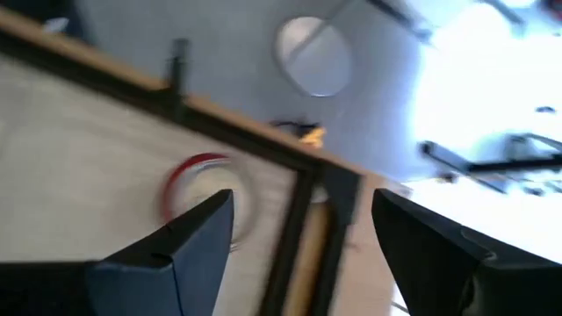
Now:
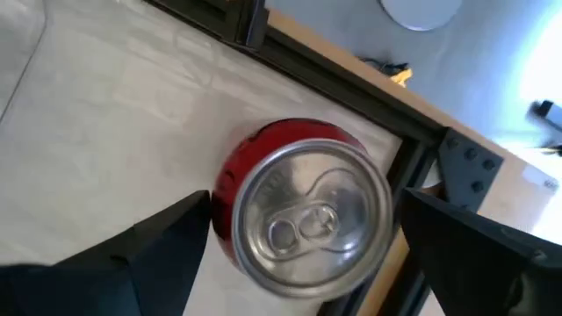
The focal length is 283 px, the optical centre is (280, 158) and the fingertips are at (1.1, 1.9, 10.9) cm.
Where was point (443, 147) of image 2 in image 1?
[323, 172]
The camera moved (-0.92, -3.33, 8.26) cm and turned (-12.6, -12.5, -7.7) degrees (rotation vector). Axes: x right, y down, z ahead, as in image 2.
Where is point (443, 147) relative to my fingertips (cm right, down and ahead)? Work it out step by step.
In image 1: (323, 172)
Lens distortion: small
Corrected for the turn = (323, 172) rotated by (12.6, 12.5, 7.7) degrees = (392, 119)
Shift in x = 392 - 443 = -51 px
Pixels from centre = 392 - 280 = 112 px
Depth = (focal length * move right - pixels from centre * move ahead) / shift = (283 * (-0.92) - 112 * 8.26) / (-51) = (-260.36 - 925.12) / (-51) = -1185.48 / (-51) = 23.2 cm
Right of the camera = (x - centre x) * depth / focal length = (443 - 280) * 23.2 / 283 = 13.4 cm
Down from the camera = (y - centre y) * depth / focal length = (147 - 158) * 23.2 / 283 = -0.9 cm
From the fingertips = (right, down, depth) - fingertips = (13.4, -0.9, 23.2) - (1.1, 1.9, 10.9) = (12.3, -2.8, 12.3) cm
Between the fingers? no
